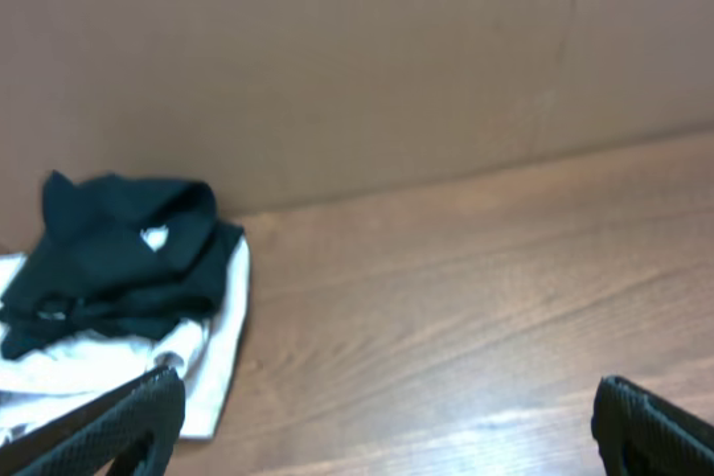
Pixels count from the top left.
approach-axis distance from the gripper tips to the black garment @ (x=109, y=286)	272 millimetres.
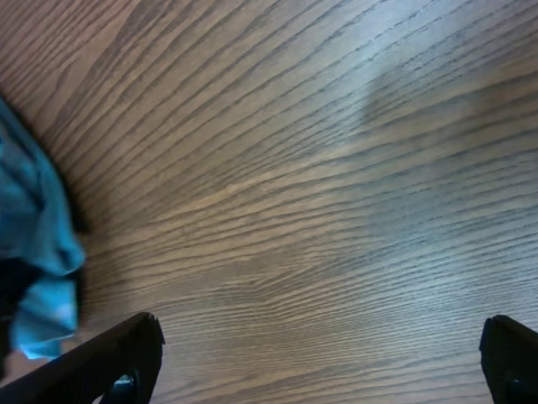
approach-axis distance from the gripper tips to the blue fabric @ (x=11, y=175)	181 millimetres.
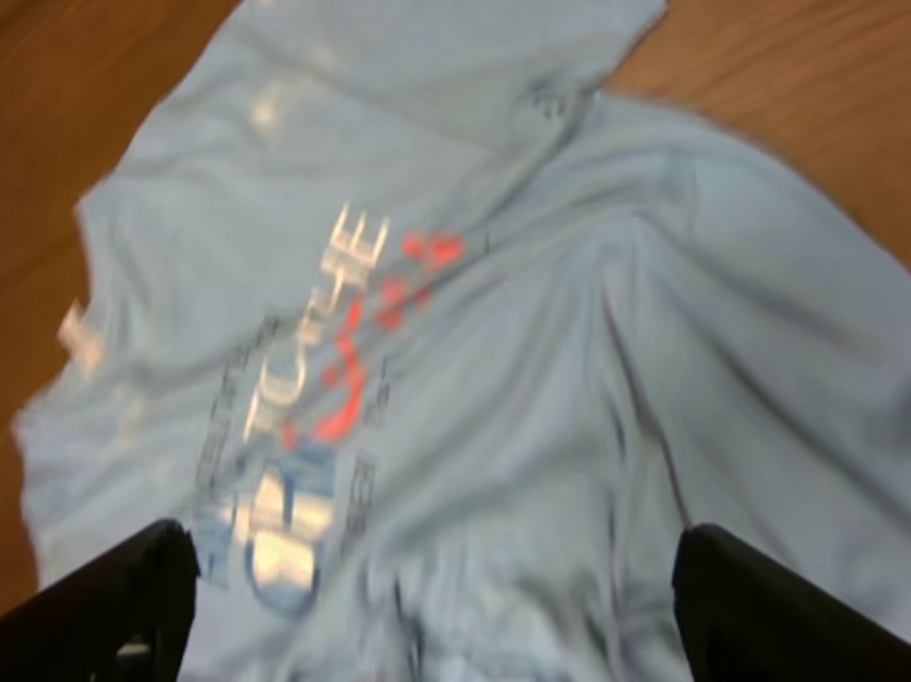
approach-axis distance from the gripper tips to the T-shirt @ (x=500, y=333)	250 millimetres.
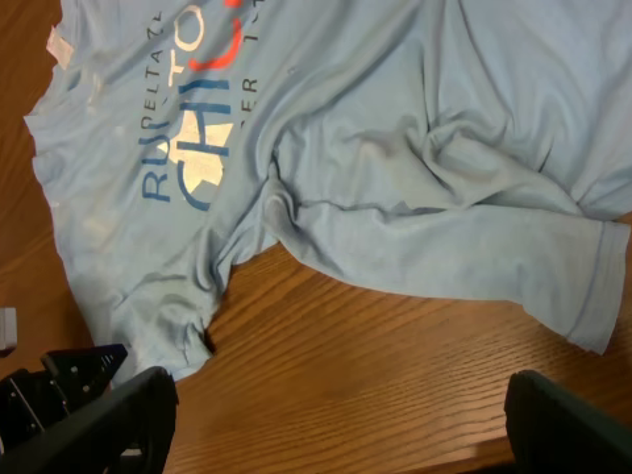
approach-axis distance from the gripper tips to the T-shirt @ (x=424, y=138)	234 millimetres.
